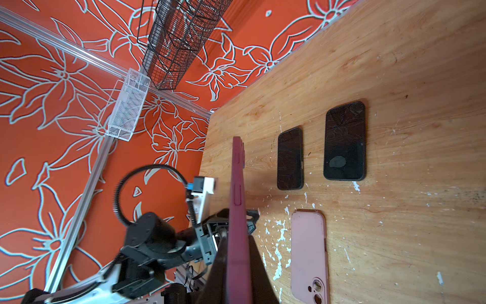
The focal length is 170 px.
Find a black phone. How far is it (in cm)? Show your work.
Pixel: (345, 139)
Edges: (344, 104), (344, 180)
Span in pixels = 180 − 104 = 76 px
Actual span ≈ 14.9 cm
Distance = focal length × actual span / span in pixels = 170 × 14.9 / 76 = 33.3 cm
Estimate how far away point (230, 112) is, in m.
0.818
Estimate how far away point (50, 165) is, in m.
0.624
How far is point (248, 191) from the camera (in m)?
0.547
